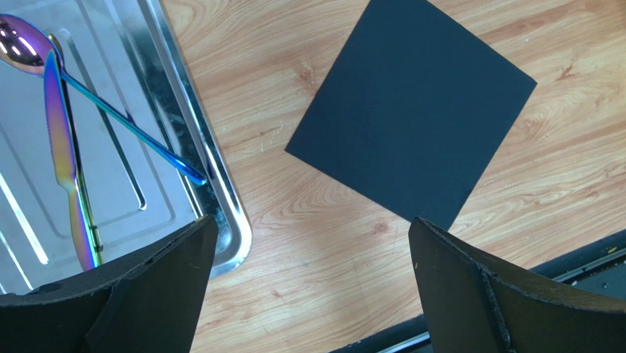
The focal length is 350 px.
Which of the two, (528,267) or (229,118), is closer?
(229,118)

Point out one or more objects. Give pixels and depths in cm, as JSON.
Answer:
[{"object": "iridescent purple spoon", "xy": [17, 42], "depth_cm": 29.2}, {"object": "iridescent knife", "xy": [61, 148], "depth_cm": 31.5}]

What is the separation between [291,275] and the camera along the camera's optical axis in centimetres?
36.3

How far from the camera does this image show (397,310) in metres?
0.38

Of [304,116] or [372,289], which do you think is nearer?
[304,116]

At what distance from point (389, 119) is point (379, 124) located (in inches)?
0.44

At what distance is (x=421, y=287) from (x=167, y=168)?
274 millimetres

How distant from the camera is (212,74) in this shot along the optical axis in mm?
327

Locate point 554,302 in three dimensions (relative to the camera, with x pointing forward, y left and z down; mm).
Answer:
(63, -45, 23)

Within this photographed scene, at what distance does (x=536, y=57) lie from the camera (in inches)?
14.39

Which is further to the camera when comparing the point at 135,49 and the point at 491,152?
the point at 491,152

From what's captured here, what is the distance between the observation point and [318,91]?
341 mm

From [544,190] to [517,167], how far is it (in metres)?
0.05

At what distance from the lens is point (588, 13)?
0.37m

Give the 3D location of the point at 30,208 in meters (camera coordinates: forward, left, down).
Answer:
(0.319, 0.263, 0.030)

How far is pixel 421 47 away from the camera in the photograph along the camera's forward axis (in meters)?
0.35

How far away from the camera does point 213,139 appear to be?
33.1cm

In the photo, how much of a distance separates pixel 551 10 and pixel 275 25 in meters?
0.29
